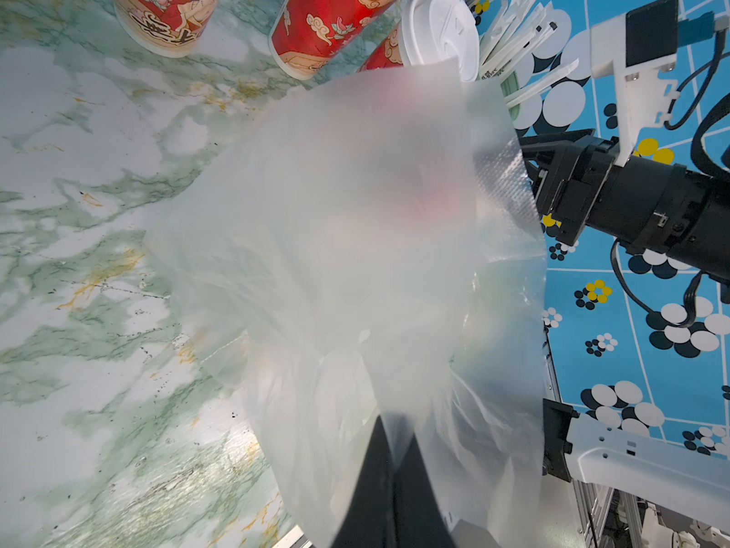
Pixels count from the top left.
- how far is the surface at [212, 368] from the surface at [252, 479] in real life
A: 17.0 centimeters
B: 42.1 centimeters
C: 26.7 centimeters
D: 10.8 centimeters
- D
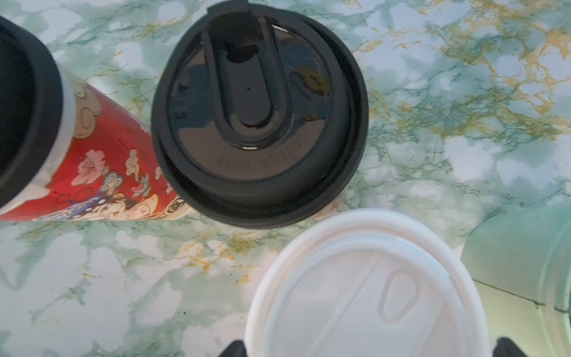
- how far is the surface at [537, 303] from the surface at [162, 351] in real life
A: 28.0 centimeters
B: 54.7 centimeters
- A
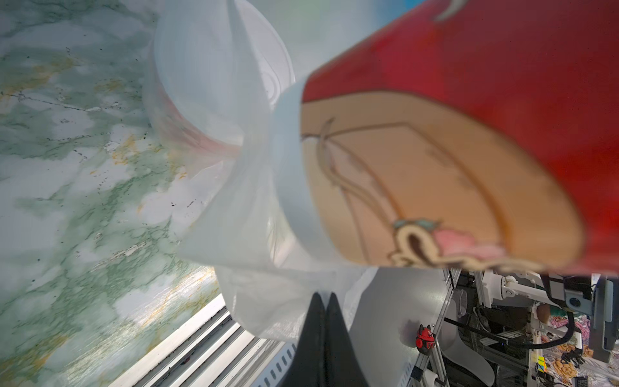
- how far is the surface at [114, 22] from the surface at [98, 72] in real life
A: 3.7 centimeters
B: 5.5 centimeters
- B
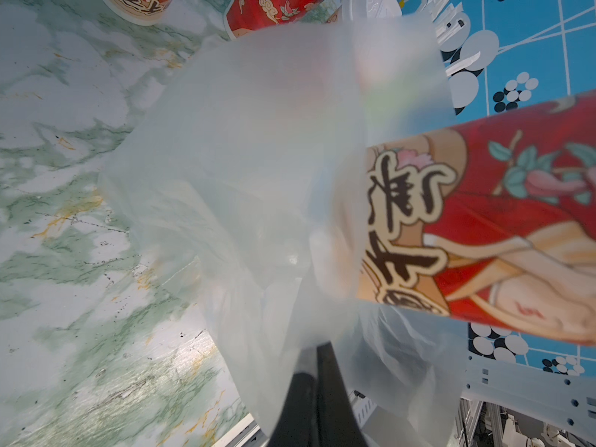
- how far is the surface at [116, 169] from the surface at [117, 287] in real life
A: 19.6 centimeters
B: 10.3 centimeters
- B
